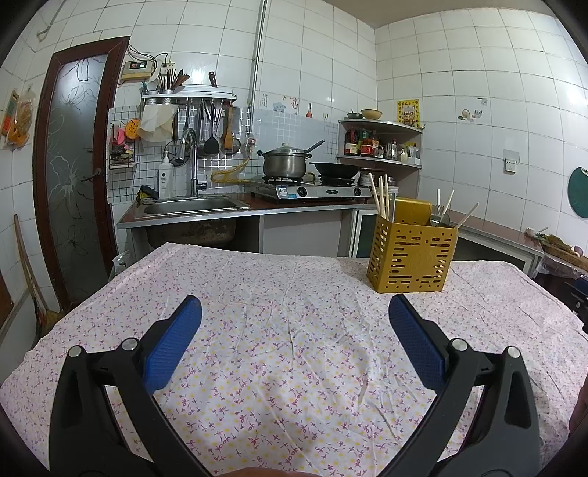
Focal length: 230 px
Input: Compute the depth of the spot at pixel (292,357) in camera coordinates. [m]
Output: ~0.229 meters
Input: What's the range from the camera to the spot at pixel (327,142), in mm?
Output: ~1758 millimeters
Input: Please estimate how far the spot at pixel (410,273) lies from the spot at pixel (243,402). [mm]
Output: ~337 millimeters
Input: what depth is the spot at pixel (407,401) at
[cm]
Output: ~16.0 centimeters
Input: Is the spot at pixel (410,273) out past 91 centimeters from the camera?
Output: No
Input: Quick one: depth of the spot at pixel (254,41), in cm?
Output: ~117.2 centimeters
